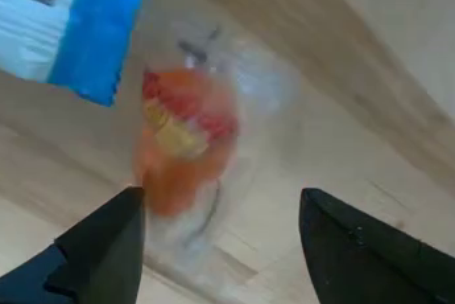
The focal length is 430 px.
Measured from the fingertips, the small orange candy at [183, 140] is 2 centimetres away.
